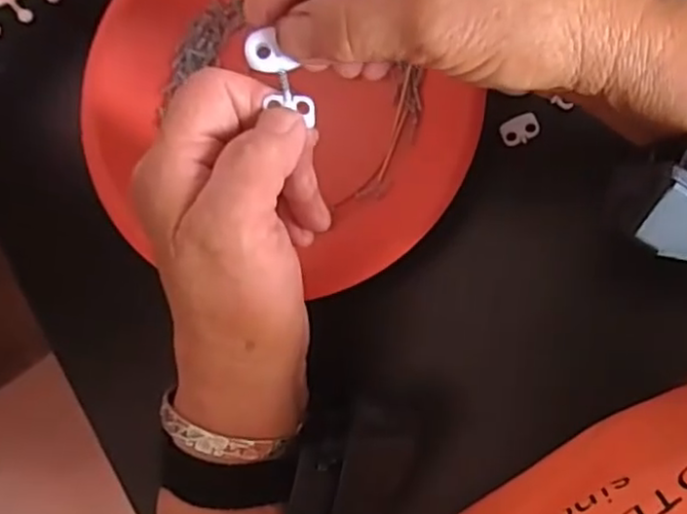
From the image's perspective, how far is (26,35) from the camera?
1.330ft

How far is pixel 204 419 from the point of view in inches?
10.09

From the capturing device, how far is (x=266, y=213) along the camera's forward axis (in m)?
0.239

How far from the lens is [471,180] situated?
34.6 centimetres

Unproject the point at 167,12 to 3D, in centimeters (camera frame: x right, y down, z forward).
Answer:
(-8.6, -12.5, 38.5)

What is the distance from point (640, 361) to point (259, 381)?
0.240 m

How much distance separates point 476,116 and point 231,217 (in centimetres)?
13.4

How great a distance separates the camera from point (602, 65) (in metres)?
0.215

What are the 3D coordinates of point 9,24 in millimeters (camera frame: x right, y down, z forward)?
(-165, -117, 397)

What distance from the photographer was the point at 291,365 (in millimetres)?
259

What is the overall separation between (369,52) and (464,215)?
143 millimetres

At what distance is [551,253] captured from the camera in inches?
14.54

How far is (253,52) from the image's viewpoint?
10.20 inches

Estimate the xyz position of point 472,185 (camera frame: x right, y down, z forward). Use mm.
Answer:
(68, -36, 348)

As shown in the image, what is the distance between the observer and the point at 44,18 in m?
0.401

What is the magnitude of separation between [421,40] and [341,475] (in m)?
0.159

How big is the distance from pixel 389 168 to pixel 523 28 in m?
0.141
